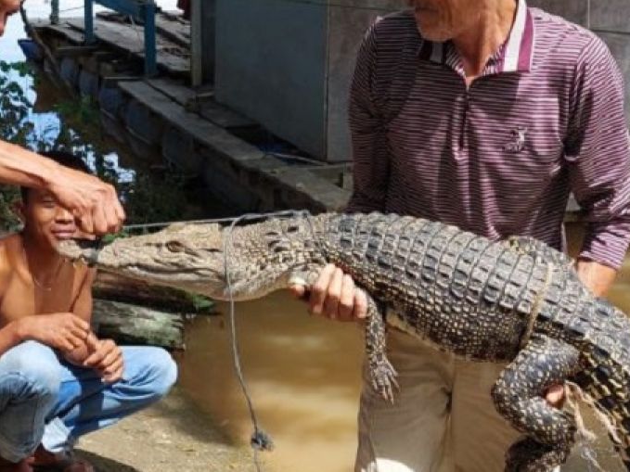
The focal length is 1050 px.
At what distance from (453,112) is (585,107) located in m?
0.32

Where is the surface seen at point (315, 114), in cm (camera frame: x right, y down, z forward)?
(0, -88, 762)

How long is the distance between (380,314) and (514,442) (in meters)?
0.48

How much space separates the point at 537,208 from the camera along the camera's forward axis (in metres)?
2.80

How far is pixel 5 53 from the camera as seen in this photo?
17548 mm

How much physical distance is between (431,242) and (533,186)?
307 millimetres

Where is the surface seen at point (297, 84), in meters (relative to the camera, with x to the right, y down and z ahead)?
(-0.13, -1.13, 7.84)

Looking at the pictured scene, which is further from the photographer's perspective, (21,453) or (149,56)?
(149,56)

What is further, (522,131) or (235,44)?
(235,44)

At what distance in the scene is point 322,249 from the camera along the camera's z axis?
281 cm

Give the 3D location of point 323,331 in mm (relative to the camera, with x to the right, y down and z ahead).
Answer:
(50, 590, 6483)

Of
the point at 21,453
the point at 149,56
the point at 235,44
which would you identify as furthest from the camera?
the point at 149,56

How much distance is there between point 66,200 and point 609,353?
1.37 meters

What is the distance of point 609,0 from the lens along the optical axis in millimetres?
7871

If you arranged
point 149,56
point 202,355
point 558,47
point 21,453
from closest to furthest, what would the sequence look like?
point 558,47 → point 21,453 → point 202,355 → point 149,56

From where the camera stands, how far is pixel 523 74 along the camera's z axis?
2639 mm

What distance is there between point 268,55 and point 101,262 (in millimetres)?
5381

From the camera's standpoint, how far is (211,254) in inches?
120

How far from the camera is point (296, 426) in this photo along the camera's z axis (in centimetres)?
532

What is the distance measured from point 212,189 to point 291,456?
408cm

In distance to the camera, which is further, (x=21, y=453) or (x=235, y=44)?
(x=235, y=44)

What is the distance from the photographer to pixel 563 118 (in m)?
2.67

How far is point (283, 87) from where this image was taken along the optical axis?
806 cm
